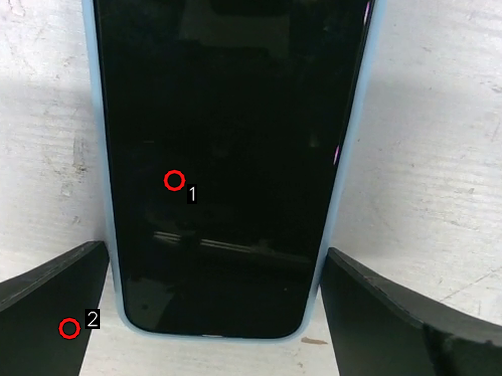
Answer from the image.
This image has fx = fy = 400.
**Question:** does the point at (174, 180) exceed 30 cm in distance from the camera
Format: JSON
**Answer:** {"result": false}

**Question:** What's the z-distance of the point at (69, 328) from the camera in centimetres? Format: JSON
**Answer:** {"result_cm": 11.2}

